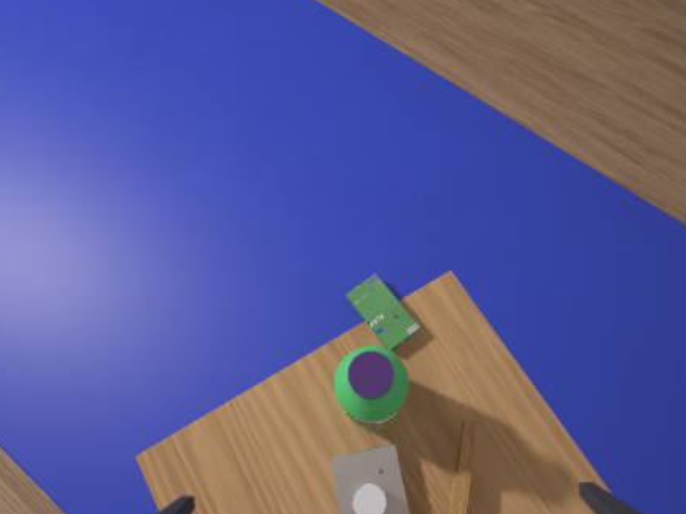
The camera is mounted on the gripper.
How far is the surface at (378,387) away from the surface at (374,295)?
136 mm
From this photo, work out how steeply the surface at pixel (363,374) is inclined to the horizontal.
0°
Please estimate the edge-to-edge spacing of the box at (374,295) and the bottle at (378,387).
14 mm
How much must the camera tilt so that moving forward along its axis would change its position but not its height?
65°
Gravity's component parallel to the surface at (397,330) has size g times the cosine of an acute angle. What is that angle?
89°
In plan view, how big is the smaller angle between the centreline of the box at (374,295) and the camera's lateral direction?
54°
